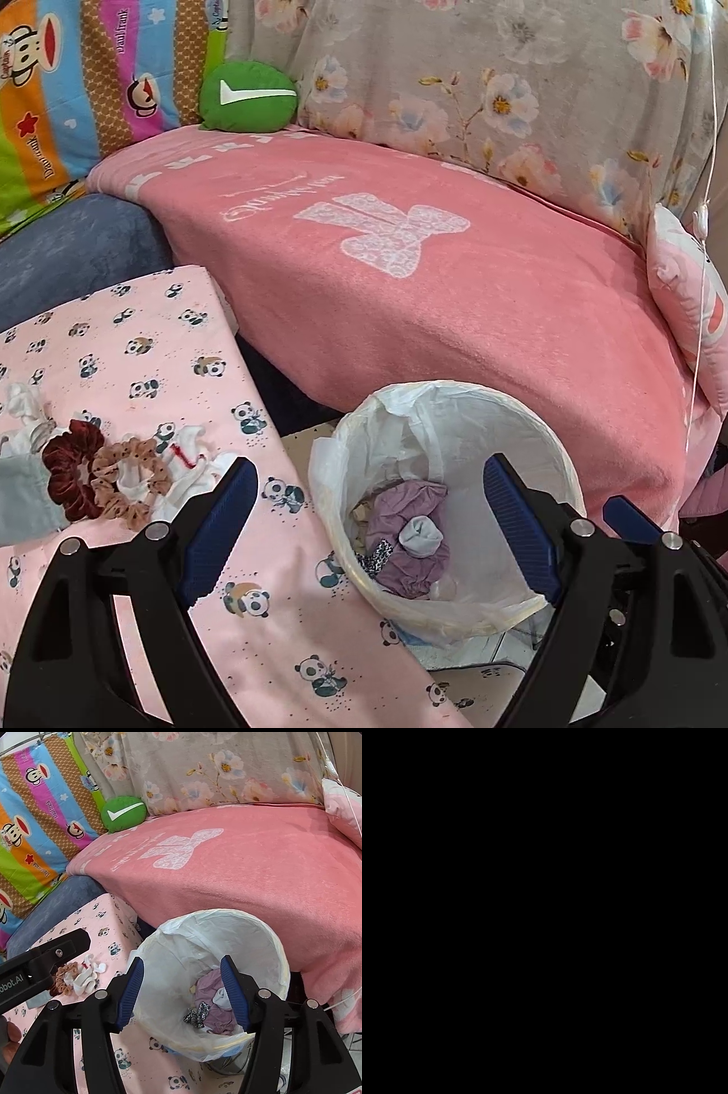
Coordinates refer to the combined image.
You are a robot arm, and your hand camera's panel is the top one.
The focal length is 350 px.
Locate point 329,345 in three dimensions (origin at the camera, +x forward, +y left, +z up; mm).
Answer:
(473, 48, 26)

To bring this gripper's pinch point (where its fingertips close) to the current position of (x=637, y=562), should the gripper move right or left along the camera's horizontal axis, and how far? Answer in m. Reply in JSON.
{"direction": "right", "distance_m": 0.067}

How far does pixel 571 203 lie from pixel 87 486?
1.068m

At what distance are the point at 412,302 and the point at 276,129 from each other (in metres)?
1.004

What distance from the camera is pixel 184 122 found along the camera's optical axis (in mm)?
843

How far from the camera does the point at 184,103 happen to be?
2.579 ft

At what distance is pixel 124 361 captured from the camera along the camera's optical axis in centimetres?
31.7

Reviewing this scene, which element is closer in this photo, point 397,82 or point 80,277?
point 80,277

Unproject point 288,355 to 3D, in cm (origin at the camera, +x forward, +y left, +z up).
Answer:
(53.7, 11.9, 1.3)

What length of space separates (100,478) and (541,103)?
3.416 feet

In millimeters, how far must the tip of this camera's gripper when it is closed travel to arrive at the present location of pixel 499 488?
51

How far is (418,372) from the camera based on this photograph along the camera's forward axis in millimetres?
422

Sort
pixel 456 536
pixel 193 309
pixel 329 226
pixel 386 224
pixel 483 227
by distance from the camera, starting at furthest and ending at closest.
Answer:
pixel 483 227 → pixel 386 224 → pixel 329 226 → pixel 456 536 → pixel 193 309

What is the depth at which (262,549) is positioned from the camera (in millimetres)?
224

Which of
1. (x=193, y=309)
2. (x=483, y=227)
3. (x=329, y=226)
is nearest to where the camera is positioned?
(x=193, y=309)

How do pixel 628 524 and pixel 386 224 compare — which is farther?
pixel 386 224

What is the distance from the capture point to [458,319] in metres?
0.378

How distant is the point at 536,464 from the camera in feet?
1.085

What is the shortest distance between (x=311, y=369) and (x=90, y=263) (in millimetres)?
530

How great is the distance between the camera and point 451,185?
0.696 metres

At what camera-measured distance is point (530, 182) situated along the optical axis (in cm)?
75.7

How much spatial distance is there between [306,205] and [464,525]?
21.44 inches

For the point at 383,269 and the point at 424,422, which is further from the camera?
the point at 383,269

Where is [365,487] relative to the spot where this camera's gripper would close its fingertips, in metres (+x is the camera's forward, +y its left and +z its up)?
(0.302, 0.001, -0.125)

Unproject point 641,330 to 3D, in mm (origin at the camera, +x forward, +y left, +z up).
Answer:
(437, -462, 58)

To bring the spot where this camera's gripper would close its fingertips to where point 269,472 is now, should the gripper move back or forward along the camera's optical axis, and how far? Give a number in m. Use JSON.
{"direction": "forward", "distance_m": 0.140}

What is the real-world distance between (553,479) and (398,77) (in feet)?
3.364
